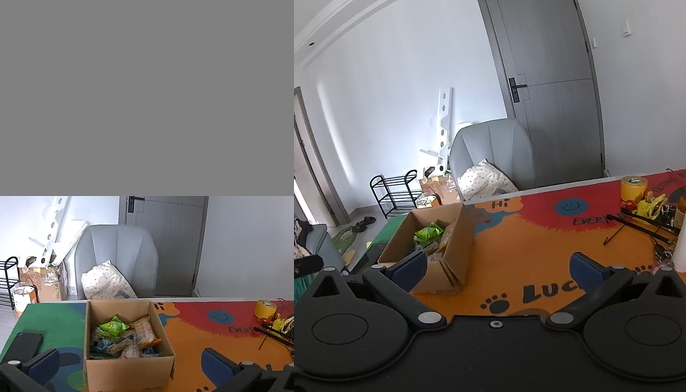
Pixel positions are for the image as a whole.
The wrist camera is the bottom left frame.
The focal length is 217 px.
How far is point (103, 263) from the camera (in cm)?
117.1
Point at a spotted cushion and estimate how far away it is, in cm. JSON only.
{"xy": [104, 284], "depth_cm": 114.6}
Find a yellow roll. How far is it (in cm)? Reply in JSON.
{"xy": [265, 308], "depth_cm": 64.3}
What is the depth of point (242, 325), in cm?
62.6
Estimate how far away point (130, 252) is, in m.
1.231
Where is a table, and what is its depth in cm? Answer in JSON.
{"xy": [187, 360], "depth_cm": 48.7}
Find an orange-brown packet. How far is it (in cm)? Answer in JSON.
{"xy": [145, 333], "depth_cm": 44.7}
